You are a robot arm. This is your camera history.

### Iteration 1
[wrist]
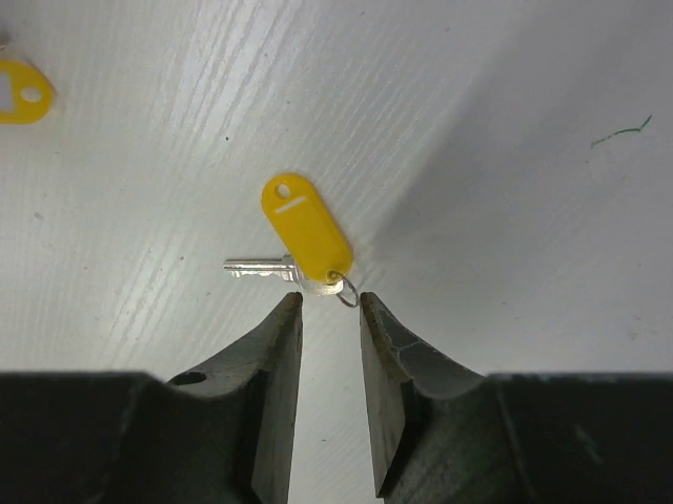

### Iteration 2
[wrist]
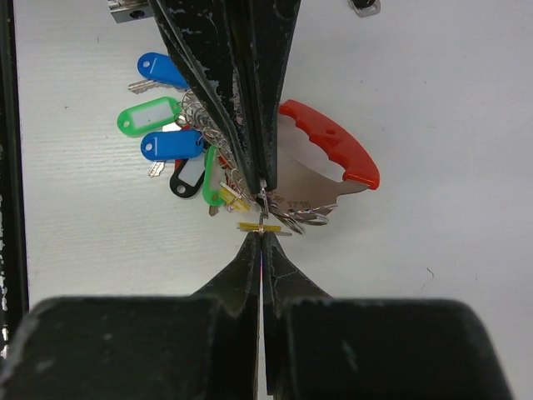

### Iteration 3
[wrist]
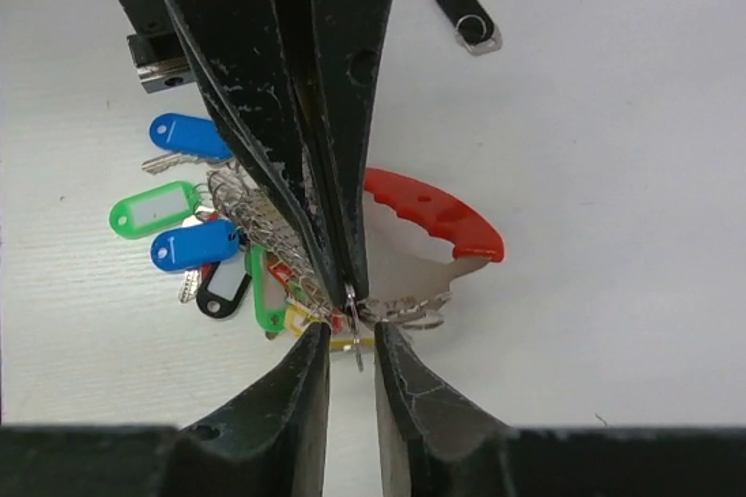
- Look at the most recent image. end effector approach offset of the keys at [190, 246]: 0.10 m.
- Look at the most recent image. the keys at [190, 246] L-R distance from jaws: 0.09 m to the left.
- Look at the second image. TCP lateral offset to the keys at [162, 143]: 0.07 m to the left.
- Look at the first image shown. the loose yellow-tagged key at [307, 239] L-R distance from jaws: 0.01 m to the left.
